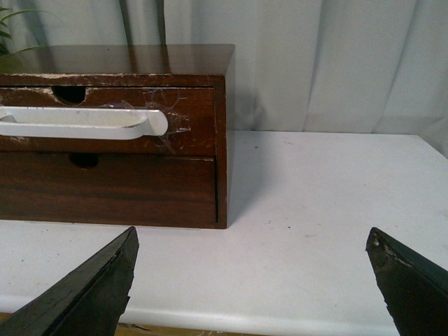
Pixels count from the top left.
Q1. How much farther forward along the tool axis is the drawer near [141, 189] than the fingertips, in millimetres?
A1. The drawer near [141, 189] is 221 mm ahead.

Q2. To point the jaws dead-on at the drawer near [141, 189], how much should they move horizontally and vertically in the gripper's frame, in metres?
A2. Move the gripper 0.115 m left and 0.129 m down.

